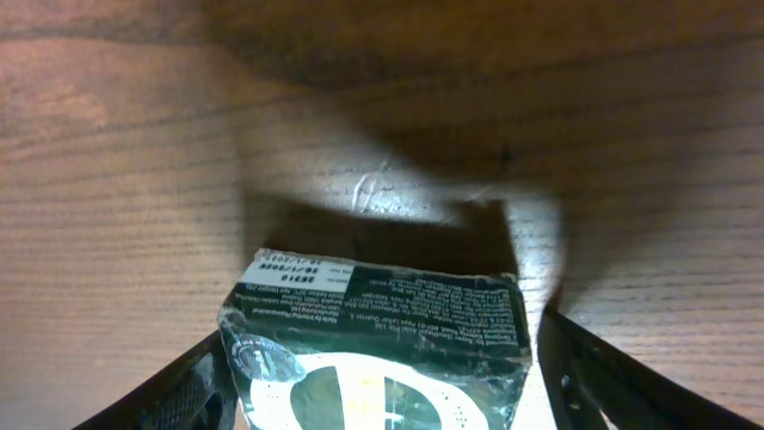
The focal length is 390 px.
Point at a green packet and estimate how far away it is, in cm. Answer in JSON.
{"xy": [373, 345], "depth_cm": 7.3}
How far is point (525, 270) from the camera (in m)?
0.088
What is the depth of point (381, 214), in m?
0.086
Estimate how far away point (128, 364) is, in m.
0.135
